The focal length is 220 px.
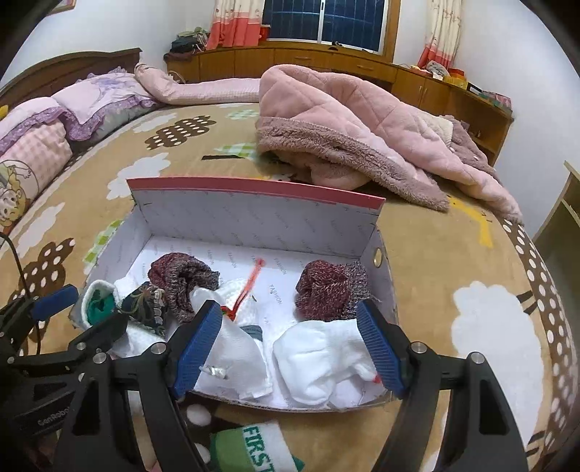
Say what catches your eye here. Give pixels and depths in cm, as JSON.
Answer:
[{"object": "pink quilted coat", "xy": [344, 127], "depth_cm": 29.5}, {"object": "brown patterned bedspread", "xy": [453, 254], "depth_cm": 26.0}, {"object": "dark patterned pouch", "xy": [144, 301], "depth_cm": 14.5}, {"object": "wooden cabinet", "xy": [326, 62], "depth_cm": 151.0}]

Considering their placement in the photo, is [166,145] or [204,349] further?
[166,145]

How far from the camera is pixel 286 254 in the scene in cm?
24.9

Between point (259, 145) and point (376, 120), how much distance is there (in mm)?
233

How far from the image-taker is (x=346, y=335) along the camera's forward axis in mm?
147

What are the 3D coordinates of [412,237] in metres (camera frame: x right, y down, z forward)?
(0.169, -0.009, 0.276)

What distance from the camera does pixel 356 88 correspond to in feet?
1.132

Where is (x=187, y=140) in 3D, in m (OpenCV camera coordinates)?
(-0.269, -0.271, 0.494)

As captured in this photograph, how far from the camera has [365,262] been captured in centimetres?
22.9

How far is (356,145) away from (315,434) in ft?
1.123

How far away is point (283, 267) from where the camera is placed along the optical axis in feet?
0.775

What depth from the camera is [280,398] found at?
0.479 feet

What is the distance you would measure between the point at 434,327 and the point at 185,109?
105.1 cm

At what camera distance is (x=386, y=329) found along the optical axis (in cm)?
8.2

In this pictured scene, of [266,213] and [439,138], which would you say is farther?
[439,138]

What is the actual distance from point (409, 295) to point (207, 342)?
21.0 centimetres

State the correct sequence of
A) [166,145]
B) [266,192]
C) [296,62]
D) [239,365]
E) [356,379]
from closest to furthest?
[239,365] → [356,379] → [266,192] → [166,145] → [296,62]

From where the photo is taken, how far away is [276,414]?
0.454ft
